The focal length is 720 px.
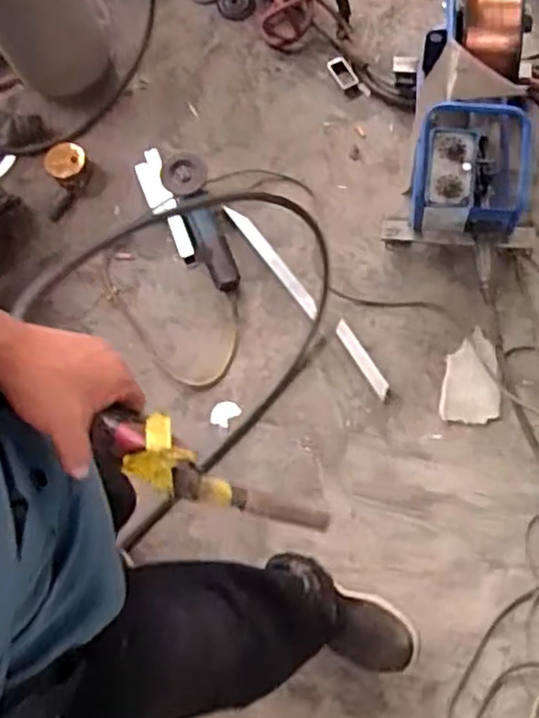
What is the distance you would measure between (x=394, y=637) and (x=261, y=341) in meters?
0.547

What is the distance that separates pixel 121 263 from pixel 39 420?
94.4 centimetres

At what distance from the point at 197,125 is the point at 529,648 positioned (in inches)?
45.53

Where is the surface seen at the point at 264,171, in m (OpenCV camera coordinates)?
(-0.011, -0.388, 1.438)

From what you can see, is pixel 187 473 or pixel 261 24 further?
pixel 261 24

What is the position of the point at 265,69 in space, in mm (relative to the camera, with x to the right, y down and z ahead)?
(-12, -643, 1509)

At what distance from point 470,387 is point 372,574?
36.2 centimetres

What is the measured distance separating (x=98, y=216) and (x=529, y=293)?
890 mm

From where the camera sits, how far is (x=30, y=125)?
1.531m

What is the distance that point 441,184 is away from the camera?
1164 mm

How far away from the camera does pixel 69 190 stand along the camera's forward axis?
4.968 ft

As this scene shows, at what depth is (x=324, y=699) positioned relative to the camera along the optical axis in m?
1.268

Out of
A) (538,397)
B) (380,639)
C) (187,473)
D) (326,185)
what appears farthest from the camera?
(326,185)

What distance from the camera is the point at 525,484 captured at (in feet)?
4.226

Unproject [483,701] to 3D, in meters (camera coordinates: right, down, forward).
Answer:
(0.347, 0.534, 1.234)

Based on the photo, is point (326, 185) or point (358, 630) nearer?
point (358, 630)

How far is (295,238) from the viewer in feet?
4.625

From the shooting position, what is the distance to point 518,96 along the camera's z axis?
1.106m

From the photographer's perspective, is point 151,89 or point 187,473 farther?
point 151,89

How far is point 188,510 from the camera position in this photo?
53.50 inches

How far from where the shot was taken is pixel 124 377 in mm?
579

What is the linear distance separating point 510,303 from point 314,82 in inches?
25.12

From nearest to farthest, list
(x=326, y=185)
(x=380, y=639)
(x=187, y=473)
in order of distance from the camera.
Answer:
(x=187, y=473), (x=380, y=639), (x=326, y=185)
